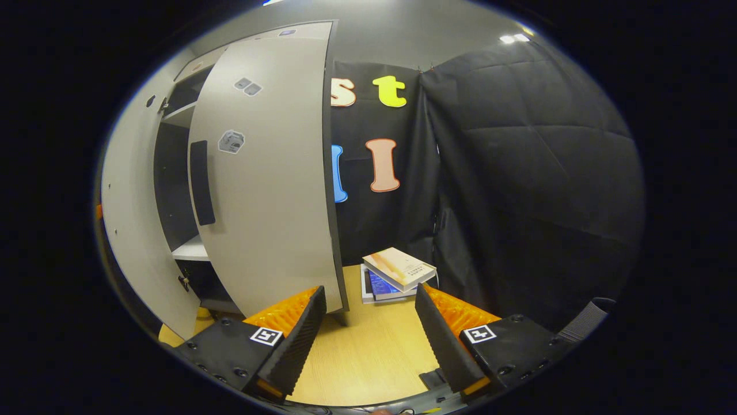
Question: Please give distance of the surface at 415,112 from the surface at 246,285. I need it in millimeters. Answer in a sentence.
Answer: Measured in 3D, the distance from the surface at 415,112 to the surface at 246,285 is 1163 millimetres.

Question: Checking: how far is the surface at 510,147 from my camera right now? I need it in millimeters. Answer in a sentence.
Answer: The depth at the surface at 510,147 is 480 millimetres.

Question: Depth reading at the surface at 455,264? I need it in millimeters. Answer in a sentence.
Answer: The distance between the lens and the surface at 455,264 is 831 millimetres.

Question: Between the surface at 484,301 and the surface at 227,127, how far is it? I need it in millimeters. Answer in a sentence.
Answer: Going straight from the surface at 227,127 to the surface at 484,301 covers 1102 millimetres.

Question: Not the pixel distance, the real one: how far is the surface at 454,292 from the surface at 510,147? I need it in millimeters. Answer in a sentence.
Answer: From the surface at 454,292 to the surface at 510,147 it is 826 millimetres.

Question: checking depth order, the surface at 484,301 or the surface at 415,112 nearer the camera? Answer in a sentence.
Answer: Between the surface at 484,301 and the surface at 415,112, the lens is nearest to the surface at 484,301.

